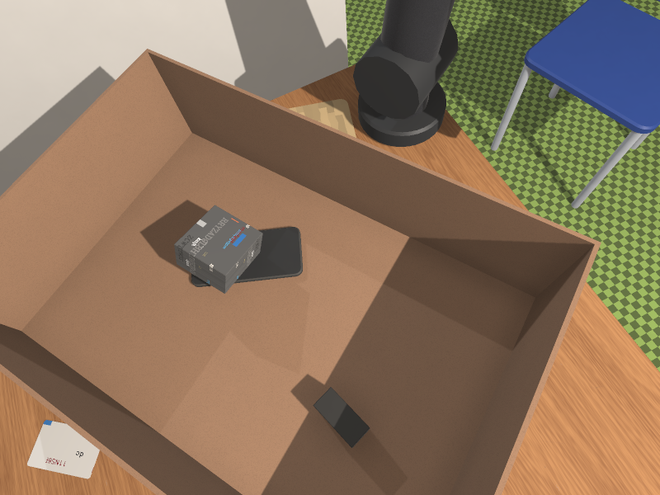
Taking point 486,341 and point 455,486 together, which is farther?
point 486,341

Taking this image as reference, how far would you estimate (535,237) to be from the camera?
473mm

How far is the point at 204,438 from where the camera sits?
54.1 cm

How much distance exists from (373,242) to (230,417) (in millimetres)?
300

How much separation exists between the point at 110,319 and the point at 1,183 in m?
0.545

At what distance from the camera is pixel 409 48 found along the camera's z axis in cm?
56.0

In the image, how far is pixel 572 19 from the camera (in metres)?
1.435

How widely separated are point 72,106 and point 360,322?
710mm

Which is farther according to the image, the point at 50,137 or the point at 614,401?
the point at 50,137

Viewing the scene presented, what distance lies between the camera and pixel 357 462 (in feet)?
1.697

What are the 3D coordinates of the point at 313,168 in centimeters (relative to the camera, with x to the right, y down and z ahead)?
(-2.4, -11.0, 61.7)

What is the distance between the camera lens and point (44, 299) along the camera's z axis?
2.067ft

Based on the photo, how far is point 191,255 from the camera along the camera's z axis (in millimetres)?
552

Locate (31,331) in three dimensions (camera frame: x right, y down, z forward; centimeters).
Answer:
(-41.7, 11.7, 61.7)

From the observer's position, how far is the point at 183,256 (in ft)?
1.860

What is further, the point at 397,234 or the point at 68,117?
the point at 68,117

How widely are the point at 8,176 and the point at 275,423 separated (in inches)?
31.45
